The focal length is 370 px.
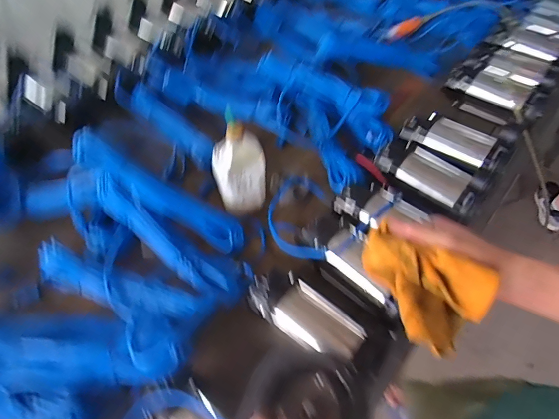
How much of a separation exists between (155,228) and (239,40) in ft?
2.310

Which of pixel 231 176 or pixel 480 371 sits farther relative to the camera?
pixel 480 371

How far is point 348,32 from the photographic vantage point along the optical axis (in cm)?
122.9

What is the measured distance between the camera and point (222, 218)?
0.752 meters

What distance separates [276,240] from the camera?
0.738 meters

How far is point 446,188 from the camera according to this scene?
771 mm

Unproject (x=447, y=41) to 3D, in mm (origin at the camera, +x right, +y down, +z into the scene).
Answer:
(561, -561, 1240)

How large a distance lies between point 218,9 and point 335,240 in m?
0.991

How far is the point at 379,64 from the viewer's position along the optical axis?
1138 millimetres

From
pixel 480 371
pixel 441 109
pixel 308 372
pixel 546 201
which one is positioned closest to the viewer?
pixel 308 372

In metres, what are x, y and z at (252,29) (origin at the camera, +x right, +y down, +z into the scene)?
(-0.083, -0.554, 1.143)

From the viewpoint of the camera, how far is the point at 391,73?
1.068 m

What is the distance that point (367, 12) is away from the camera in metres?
1.239

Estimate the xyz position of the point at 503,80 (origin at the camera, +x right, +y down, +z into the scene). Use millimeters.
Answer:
(608, -350, 1008)

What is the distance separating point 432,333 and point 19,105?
112.2 centimetres

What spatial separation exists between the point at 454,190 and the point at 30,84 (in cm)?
108.8

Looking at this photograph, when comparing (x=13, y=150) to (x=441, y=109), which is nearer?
(x=13, y=150)

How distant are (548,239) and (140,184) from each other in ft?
6.259

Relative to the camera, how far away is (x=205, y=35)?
1186 millimetres

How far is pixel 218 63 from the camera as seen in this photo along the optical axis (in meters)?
1.094

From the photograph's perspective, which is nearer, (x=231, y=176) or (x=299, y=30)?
(x=231, y=176)

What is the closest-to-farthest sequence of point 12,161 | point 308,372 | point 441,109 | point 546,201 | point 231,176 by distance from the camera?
point 308,372 → point 231,176 → point 12,161 → point 441,109 → point 546,201

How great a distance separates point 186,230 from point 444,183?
1.772ft
